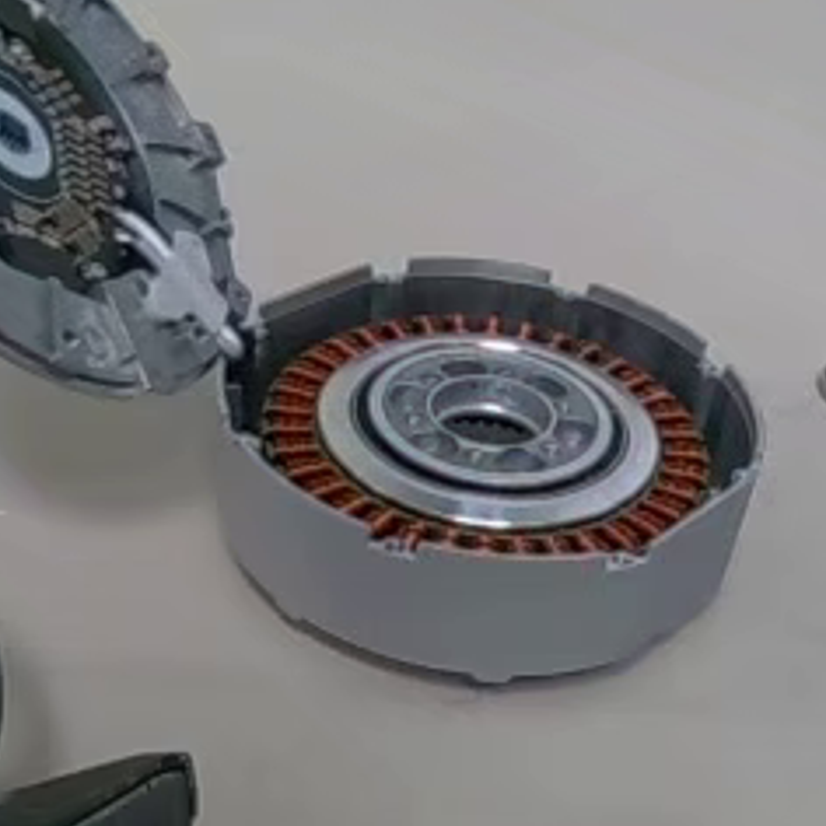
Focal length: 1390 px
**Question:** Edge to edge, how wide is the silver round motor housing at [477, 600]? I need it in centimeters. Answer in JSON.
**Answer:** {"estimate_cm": 8.0}

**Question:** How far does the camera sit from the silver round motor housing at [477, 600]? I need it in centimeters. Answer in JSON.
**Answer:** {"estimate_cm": 18.9}

